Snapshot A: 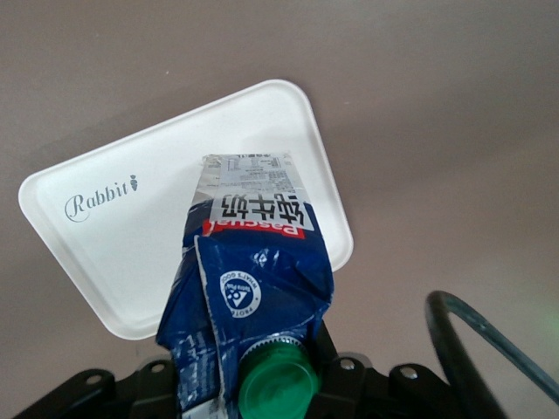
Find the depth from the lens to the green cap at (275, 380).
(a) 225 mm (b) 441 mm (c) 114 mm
(c)
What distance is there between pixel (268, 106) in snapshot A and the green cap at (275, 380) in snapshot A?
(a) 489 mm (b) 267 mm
(b)
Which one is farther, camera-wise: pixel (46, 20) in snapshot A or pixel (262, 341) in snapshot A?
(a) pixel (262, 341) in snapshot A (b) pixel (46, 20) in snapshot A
(b)
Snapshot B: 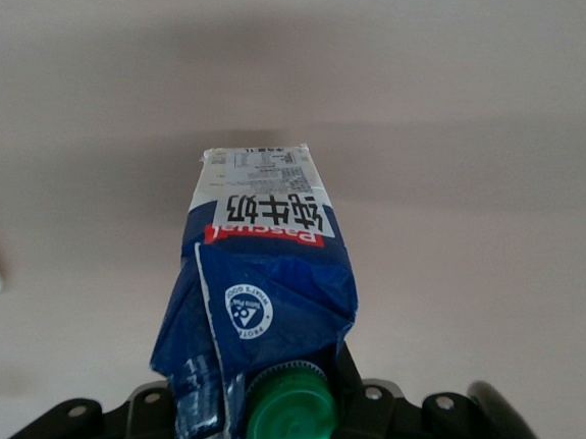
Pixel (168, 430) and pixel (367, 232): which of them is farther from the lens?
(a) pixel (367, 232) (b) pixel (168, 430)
(a)
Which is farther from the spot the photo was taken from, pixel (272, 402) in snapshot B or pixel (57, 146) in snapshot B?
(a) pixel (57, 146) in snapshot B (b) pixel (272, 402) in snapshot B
(a)
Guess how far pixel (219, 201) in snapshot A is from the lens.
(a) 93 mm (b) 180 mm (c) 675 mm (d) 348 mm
(b)
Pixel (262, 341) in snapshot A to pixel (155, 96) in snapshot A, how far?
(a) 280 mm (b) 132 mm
(a)
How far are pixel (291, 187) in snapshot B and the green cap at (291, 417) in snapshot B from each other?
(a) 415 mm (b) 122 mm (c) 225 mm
(b)
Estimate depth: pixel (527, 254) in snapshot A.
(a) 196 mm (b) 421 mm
(b)
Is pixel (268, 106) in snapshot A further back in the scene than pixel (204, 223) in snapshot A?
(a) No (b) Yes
(b)
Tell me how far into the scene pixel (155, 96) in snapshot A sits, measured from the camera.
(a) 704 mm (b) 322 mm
(b)
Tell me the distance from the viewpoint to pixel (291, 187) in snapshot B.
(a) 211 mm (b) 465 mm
(a)
